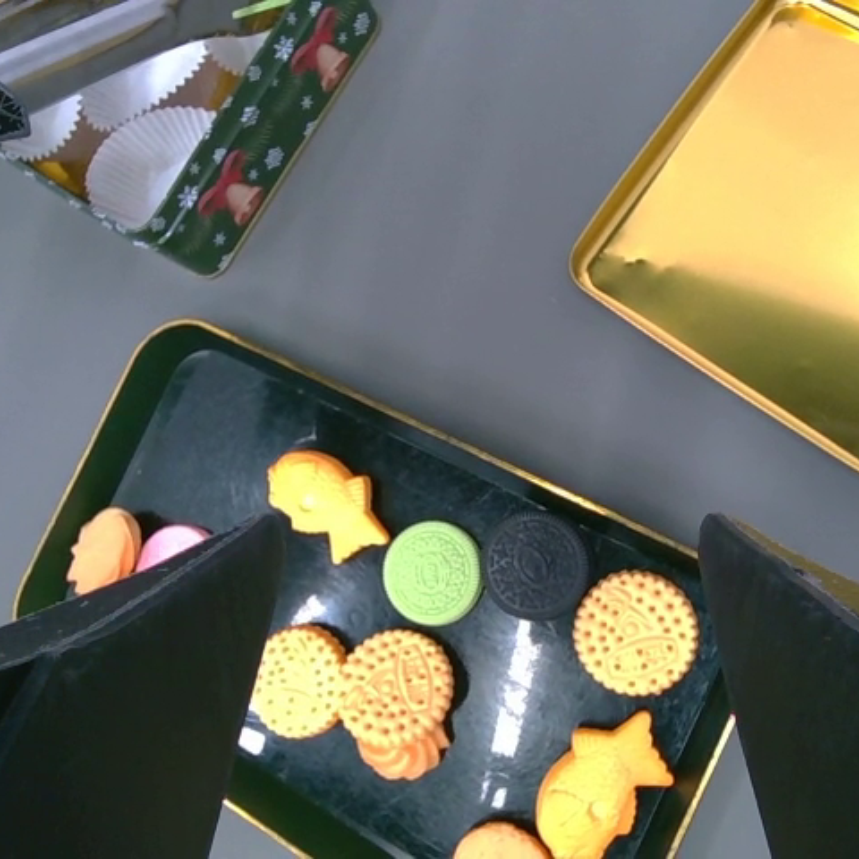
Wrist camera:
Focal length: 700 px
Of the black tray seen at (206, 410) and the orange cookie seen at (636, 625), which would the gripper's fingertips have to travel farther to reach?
the black tray
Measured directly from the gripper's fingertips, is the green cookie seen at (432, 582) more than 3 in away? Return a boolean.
true
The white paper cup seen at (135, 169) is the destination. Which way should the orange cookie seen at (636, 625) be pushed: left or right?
left
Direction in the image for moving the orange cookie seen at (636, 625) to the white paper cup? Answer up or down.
up
